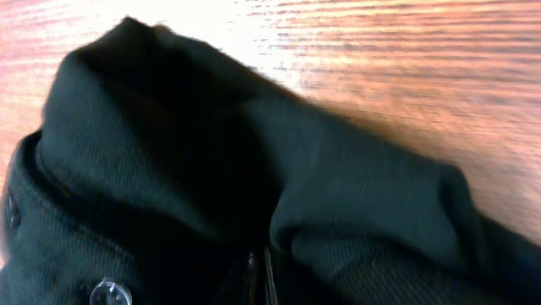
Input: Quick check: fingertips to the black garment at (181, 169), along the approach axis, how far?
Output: 0.009 meters.
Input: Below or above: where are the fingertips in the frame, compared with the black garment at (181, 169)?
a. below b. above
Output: a.
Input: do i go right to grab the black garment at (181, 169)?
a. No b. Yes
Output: a.
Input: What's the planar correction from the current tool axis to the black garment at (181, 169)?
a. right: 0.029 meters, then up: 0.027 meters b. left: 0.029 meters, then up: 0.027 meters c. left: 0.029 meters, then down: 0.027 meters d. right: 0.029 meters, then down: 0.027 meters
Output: b.
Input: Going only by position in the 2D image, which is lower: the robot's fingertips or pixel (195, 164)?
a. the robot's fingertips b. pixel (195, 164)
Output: a.
